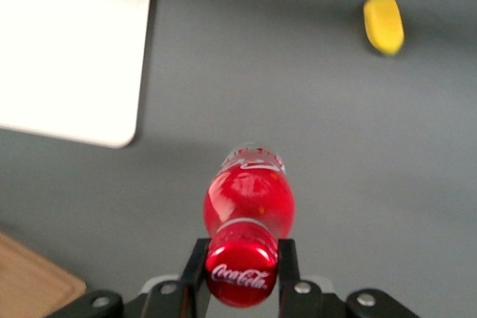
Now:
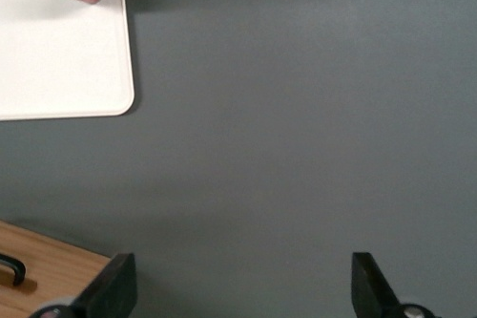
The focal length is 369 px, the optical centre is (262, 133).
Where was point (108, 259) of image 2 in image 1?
[76, 279]
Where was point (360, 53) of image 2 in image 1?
[365, 138]
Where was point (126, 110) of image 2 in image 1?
[124, 145]
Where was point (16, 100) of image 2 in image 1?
[19, 110]
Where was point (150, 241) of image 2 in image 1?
[121, 271]
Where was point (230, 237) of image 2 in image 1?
hidden
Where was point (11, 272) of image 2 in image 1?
out of view
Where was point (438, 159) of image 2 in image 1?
[420, 255]
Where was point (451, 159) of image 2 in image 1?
[433, 259]
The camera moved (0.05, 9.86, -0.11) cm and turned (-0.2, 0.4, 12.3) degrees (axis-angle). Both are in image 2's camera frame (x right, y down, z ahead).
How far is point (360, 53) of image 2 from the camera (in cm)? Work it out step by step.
Match in image 1: (365, 138)
Lens distortion: small
Corrected for the turn = (365, 138) rotated by (0.2, -0.4, -12.3) degrees = (361, 115)
Disparity in y = 115 - 53 = 62 px
Pixels from centre = 115 - 133 = -18 px
Depth = (focal length * move down - pixels from centre * move ahead) / disparity = (369 * 9.86 - (-18) * (-0.11)) / 62 = (3638.34 - 1.98) / 62 = 3636.36 / 62 = 58.7 cm
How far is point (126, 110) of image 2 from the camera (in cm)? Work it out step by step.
Match in image 1: (124, 145)
Lens distortion: small
Corrected for the turn = (124, 145) rotated by (0.2, -0.4, -12.3) degrees = (127, 173)
Disparity in y = 173 - 110 = 63 px
Pixels from centre = 173 - 133 = 40 px
Depth = (focal length * move down - pixels from centre * move ahead) / disparity = (369 * 9.86 - 40 * (-0.11)) / 63 = (3638.34 - (-4.4)) / 63 = 3642.74 / 63 = 57.8 cm
